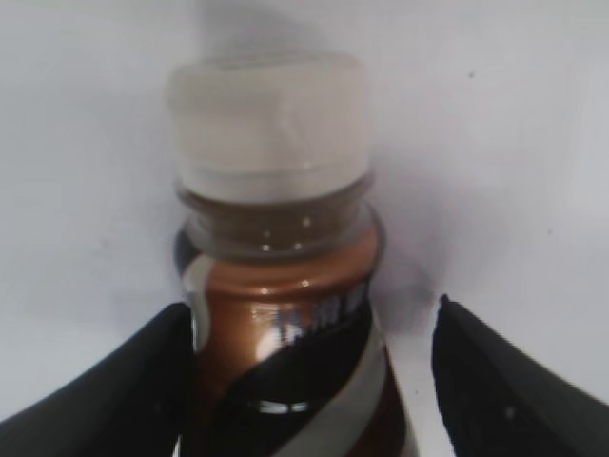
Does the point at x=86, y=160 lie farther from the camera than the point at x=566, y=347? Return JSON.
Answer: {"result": false}
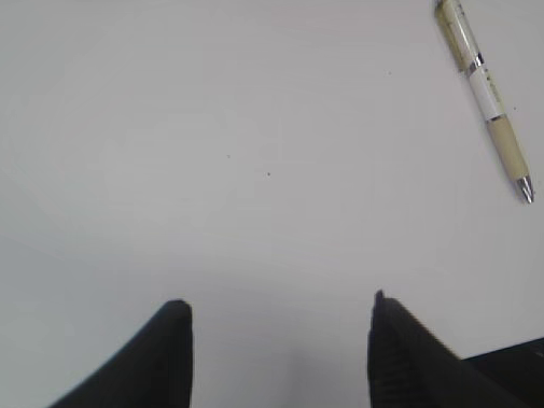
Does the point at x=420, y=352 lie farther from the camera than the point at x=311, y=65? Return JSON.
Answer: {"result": false}
